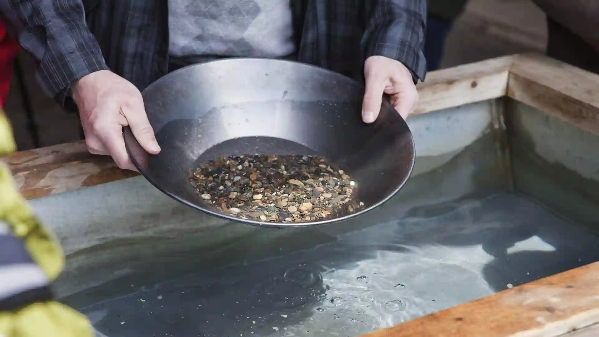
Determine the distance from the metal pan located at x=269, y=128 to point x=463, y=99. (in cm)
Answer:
39.7 centimetres or so.
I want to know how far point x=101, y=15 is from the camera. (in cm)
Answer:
Roughly 122.1 centimetres from the viewpoint.
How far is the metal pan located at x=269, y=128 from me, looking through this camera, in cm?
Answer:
Close to 114.3 centimetres.
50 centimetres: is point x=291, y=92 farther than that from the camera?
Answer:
Yes
